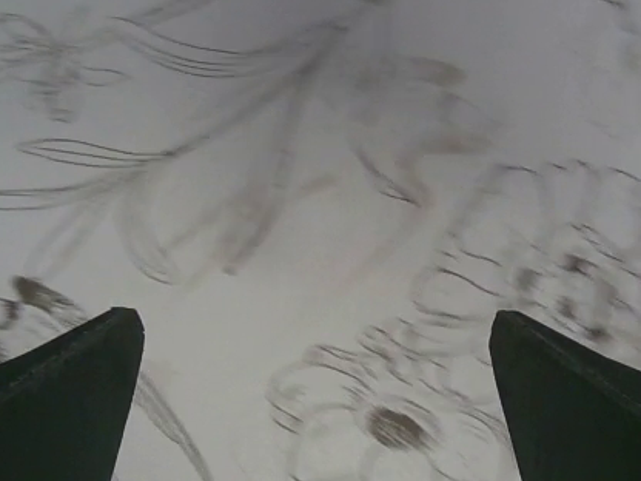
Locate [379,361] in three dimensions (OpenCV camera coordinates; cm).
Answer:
(2.3, 4.6, 22.9)

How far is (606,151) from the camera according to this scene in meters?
0.225

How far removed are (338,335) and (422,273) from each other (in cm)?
3.9

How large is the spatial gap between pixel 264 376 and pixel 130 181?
8.7cm

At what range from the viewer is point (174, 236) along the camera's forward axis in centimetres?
21.7

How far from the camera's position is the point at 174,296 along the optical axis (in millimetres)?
220

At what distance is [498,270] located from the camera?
0.228 meters

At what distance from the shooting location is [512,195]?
22.4 cm

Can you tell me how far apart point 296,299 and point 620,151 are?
13.3 centimetres

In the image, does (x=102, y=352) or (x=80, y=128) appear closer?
(x=102, y=352)

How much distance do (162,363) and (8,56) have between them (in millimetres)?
120

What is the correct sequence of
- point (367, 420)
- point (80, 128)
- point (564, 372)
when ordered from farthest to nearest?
point (367, 420), point (80, 128), point (564, 372)

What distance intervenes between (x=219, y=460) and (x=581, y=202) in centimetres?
16.9

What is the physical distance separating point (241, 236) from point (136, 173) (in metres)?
0.043

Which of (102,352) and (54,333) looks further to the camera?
(54,333)

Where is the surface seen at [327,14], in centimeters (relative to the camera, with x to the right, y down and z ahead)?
(0.2, -7.9, 21.1)

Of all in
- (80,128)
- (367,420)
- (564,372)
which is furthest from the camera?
(367,420)

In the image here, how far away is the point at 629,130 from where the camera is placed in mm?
224

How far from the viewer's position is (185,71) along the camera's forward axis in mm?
210

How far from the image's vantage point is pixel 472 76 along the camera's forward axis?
0.218m

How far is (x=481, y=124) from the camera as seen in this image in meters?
0.220

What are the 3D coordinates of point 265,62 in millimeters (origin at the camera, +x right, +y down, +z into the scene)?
(-19, -62, 212)
